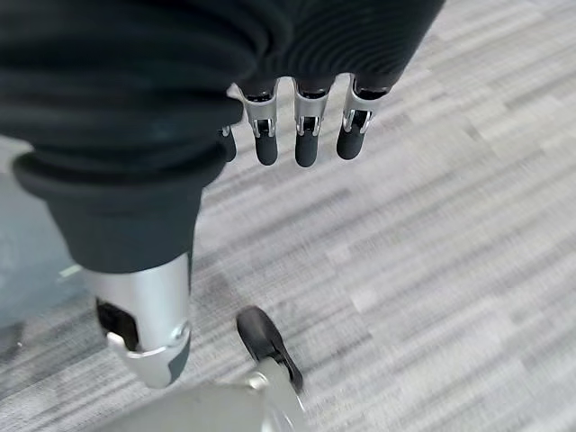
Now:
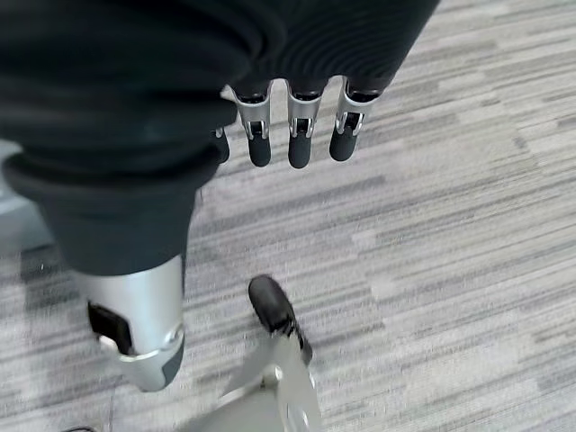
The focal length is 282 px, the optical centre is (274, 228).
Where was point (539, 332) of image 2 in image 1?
[516, 312]
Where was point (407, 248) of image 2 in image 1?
[380, 255]
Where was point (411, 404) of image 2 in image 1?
[408, 405]
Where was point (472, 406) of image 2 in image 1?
[465, 395]
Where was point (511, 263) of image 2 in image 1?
[480, 251]
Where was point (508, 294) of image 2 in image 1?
[482, 282]
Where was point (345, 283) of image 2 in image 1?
[327, 300]
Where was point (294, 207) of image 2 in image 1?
[265, 234]
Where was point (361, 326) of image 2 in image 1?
[349, 340]
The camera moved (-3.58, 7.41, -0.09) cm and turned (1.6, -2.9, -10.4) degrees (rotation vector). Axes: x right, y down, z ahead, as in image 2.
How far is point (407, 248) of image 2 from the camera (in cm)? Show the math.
In image 1: (380, 255)
Lens distortion: small
With the camera's turn undone = (380, 255) rotated by (-1.6, 2.9, 10.4) degrees = (389, 284)
Shift in y = 284 - 248 = 36 px
Pixels from centre = 284 - 228 = 56 px
Depth = (focal length × move down - pixels from centre × move ahead) / shift = (282 × 7.41 - 56 × (-0.09)) / 36 = (2089.62 - (-5.04)) / 36 = 2094.66 / 36 = 58.2 cm
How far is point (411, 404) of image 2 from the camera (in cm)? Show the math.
In image 1: (408, 405)
Lens distortion: small
With the camera's turn undone = (408, 405) rotated by (-1.6, 2.9, 10.4) degrees = (392, 444)
Shift in y = 444 - 404 = 40 px
Pixels from centre = 444 - 228 = 216 px
Depth = (focal length × move down - pixels from centre × move ahead) / shift = (282 × 7.41 - 216 × (-0.09)) / 40 = (2089.62 - (-19.44)) / 40 = 2109.06 / 40 = 52.7 cm
